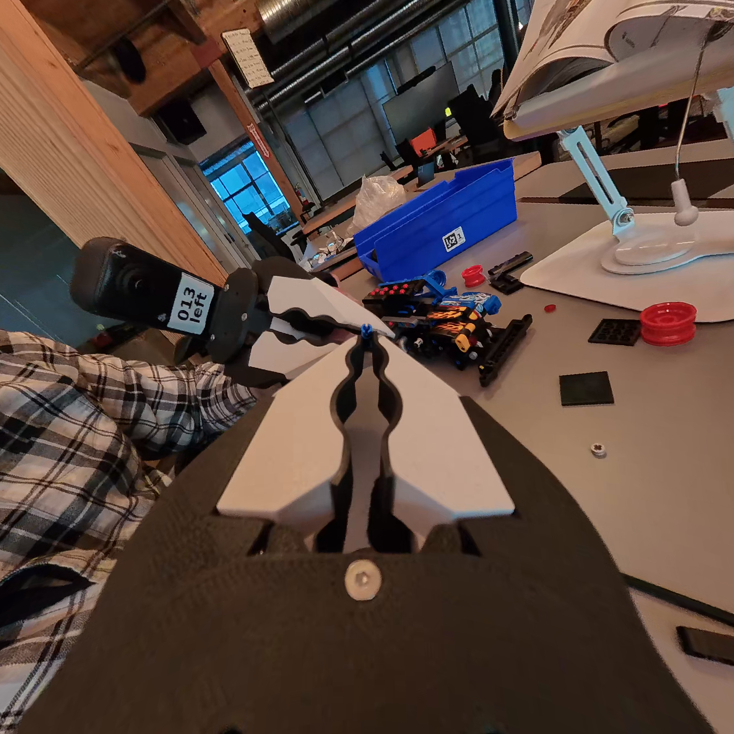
[INFO] the blue bin at (440, 234) compared to the red wheel hub at (667, 323), nearer: red wheel hub
[INFO] the partly built truck at (437, 317) z distance from camera (metres): 0.306
[INFO] camera-nearest of the blue pin at (366, 332) and the spot at pixel (170, 322): blue pin at (366, 332)
[INFO] range to the spot at pixel (106, 326) (metres): 2.362
[INFO] the blue pin at (366, 332) distance from the red wheel hub at (667, 323) (metres): 0.240
